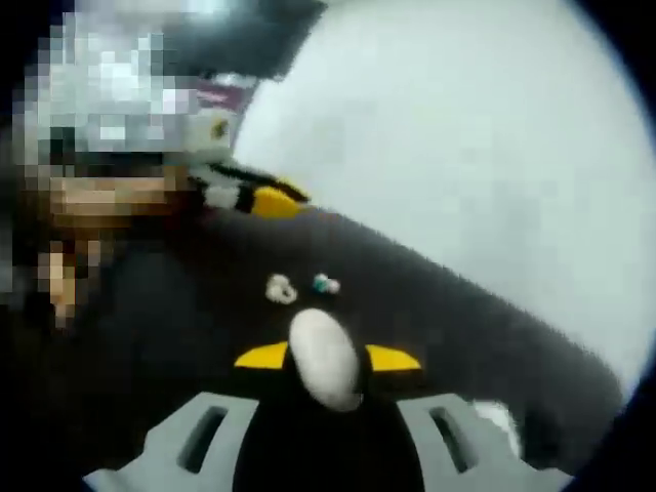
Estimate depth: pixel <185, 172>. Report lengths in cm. approx. 19.4cm
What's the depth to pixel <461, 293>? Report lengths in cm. approx. 35.0cm
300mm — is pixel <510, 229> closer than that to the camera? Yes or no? no
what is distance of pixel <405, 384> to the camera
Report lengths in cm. approx. 6.9cm
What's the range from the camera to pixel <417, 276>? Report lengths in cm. approx. 37.5cm
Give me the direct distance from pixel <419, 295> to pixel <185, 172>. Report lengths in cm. approx. 34.5cm
